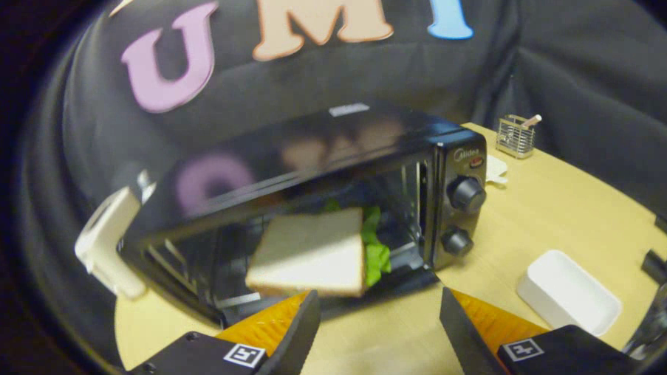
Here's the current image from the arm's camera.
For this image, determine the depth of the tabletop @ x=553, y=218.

roughly 27.4 centimeters

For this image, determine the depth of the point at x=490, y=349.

roughly 5.7 centimeters

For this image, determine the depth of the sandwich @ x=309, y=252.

roughly 20.2 centimeters

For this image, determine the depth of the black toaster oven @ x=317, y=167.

roughly 17.5 centimeters

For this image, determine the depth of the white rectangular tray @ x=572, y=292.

roughly 13.0 centimeters

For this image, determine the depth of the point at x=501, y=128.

roughly 48.5 centimeters

